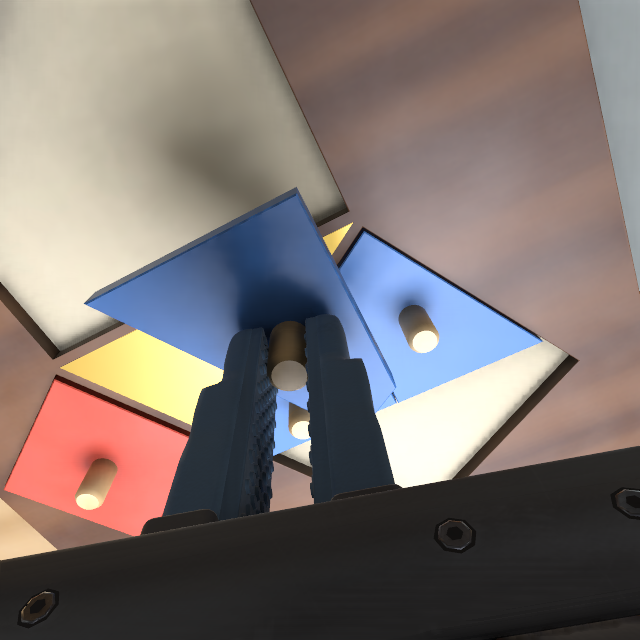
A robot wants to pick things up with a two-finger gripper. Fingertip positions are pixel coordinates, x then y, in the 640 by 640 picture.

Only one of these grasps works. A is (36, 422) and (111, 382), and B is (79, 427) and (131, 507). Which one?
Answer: B

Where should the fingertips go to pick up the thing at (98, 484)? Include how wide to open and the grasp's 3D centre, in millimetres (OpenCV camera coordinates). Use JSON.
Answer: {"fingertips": [[44, 455], [157, 488]], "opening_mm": 56, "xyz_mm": [-109, 76, 241]}

